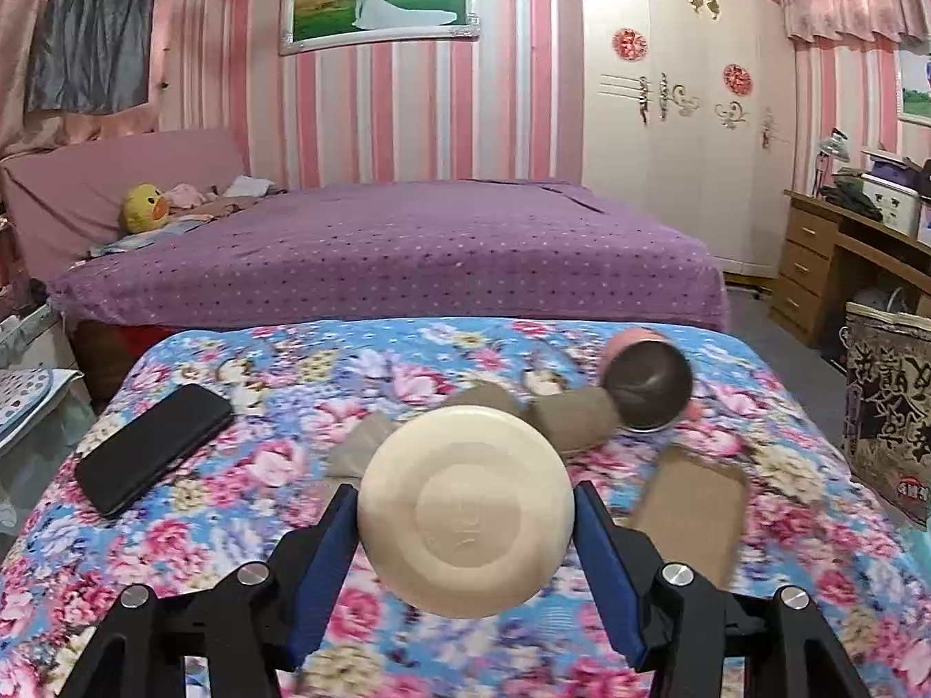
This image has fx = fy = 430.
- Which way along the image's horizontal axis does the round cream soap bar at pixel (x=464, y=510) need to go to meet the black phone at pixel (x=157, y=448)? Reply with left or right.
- Left.
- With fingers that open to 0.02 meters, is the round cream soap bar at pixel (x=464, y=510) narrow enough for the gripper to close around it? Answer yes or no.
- No.
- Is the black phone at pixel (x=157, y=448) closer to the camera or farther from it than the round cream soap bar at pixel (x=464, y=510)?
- Farther.
